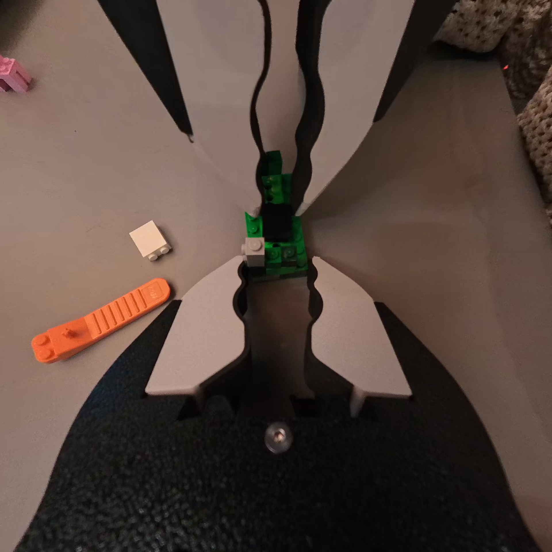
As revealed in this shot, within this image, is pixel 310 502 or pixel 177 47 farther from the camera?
pixel 177 47

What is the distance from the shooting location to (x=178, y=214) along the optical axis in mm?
156

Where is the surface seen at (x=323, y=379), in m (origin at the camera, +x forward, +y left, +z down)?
(0.070, -0.014, 0.031)

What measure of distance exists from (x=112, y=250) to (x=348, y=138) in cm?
15.1

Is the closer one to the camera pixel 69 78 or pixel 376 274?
pixel 376 274

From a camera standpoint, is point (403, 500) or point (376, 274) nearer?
point (403, 500)

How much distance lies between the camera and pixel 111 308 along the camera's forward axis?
13.3 cm

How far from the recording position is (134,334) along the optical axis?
13.5 cm

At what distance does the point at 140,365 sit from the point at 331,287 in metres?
0.076

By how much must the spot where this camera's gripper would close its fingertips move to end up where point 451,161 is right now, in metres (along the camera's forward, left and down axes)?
(0.025, -0.127, -0.074)

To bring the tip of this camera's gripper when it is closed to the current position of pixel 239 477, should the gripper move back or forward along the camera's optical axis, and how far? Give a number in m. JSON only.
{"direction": "back", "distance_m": 0.100}

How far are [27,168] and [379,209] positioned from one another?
9.84 inches

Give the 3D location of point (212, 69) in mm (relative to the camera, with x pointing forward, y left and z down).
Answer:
(67, 18, -60)

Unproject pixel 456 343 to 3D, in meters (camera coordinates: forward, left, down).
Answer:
(0.135, -0.105, 0.039)

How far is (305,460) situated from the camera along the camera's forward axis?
0.046 meters

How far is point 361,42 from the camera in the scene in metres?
0.067

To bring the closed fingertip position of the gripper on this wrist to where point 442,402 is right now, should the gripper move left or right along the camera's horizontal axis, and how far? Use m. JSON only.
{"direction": "right", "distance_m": 0.043}

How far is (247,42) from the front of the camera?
6.3 cm

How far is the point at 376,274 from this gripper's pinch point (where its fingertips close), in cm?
6.3

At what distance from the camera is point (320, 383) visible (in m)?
0.072

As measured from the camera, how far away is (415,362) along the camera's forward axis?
0.229ft

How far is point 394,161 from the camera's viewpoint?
0.169 meters

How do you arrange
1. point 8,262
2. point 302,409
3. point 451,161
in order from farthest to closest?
point 451,161
point 8,262
point 302,409

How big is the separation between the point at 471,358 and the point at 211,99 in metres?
0.177

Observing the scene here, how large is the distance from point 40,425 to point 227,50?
0.188 metres

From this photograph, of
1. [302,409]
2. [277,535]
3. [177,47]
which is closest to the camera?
[277,535]

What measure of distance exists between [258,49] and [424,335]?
152 mm
